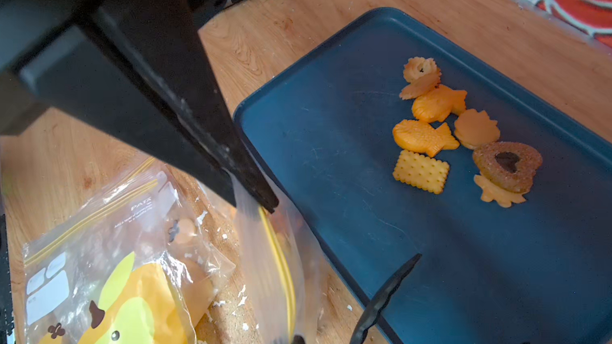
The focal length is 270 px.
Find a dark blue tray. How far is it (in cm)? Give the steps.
Location: (392, 255)
Edge pixels: (352, 294), (545, 101)
Size in pixels = sqrt((545 - 352)**2 + (294 - 101)**2) = 273 px
Physical size ~ 27.6 cm
Depth = focal length * physical size / size in pixels = 270 * 27.6 / 273 = 27.3 cm
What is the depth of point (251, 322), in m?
0.260
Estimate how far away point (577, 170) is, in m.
0.259
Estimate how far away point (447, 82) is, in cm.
32.0
